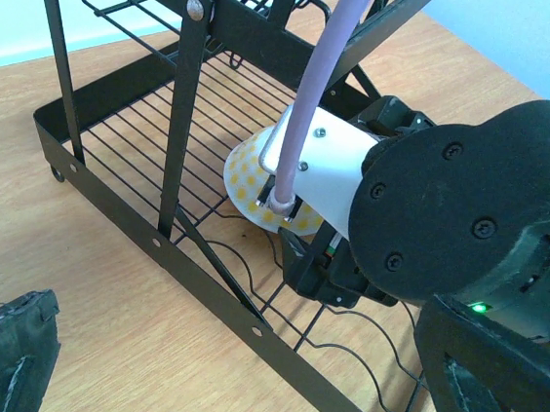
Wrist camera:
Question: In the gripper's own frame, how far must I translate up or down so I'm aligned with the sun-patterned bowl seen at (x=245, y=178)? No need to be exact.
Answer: Down by 3 inches.

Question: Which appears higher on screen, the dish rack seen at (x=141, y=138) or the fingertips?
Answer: The dish rack seen at (x=141, y=138).

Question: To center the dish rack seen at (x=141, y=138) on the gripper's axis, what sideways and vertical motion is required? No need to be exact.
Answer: Left by 4 inches, down by 3 inches.

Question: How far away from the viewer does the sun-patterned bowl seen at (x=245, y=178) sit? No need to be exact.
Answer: About 13 inches.

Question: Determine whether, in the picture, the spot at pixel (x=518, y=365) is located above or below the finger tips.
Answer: Below.

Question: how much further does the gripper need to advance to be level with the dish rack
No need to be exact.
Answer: About 13 inches.

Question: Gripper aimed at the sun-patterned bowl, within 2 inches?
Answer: No.

